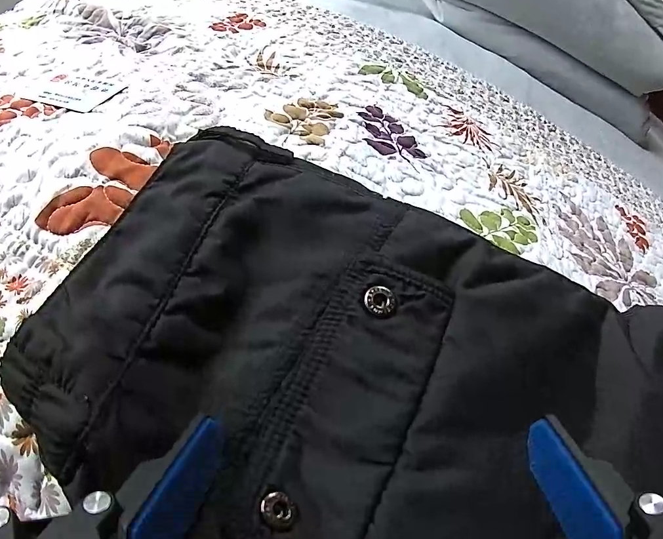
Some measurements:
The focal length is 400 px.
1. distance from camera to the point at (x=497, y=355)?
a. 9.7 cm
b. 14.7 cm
b. 14.7 cm
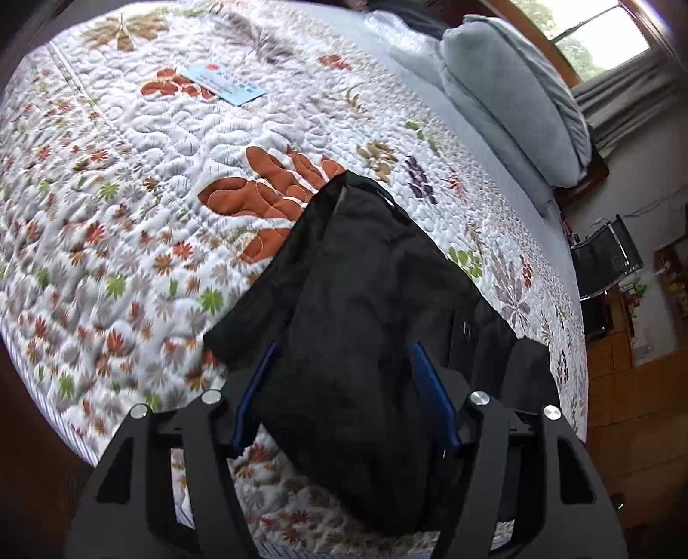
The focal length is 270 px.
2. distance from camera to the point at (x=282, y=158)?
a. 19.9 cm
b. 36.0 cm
a. 19.9 cm
